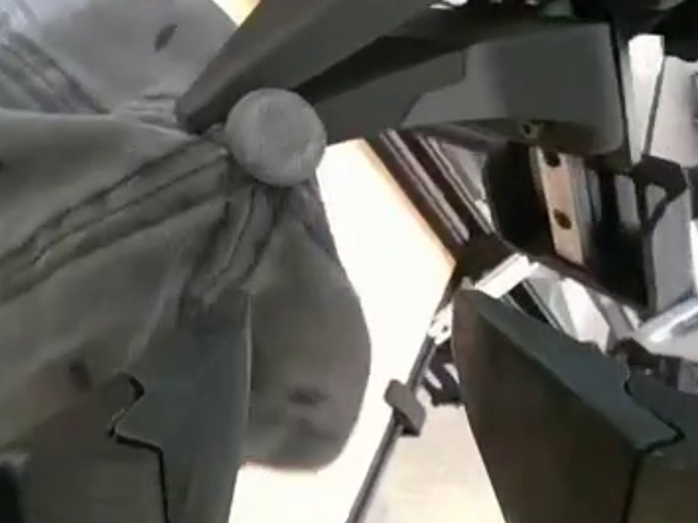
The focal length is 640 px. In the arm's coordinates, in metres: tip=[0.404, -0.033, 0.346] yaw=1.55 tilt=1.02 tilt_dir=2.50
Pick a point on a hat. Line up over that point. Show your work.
Hat: at (16, 241)
Where the gripper would land: (299, 324)
Gap right in the image ≈ -0.043 m
Gap up in the image ≈ 0.013 m
Image right, in the arm's axes = (cos(yaw), sin(yaw)) = (cos(1.55), sin(1.55)) = (0.021, 1.000)
Image up, in the arm's axes = (-sin(yaw), cos(yaw)) = (-1.000, 0.021)
Move = gap right × image right + gap up × image up = -0.043 × (0.021, 1.000) + 0.013 × (-1.000, 0.021) = (-0.014, -0.043) m
Target = tip + move = (0.404, -0.033) + (-0.014, -0.043) = (0.390, -0.076) m
Length of the move = √((-0.014)² + (-0.043)²) = 0.045 m
Lined up before the move (within 0.02 m)? 0.045 ≥ 0.02, so no
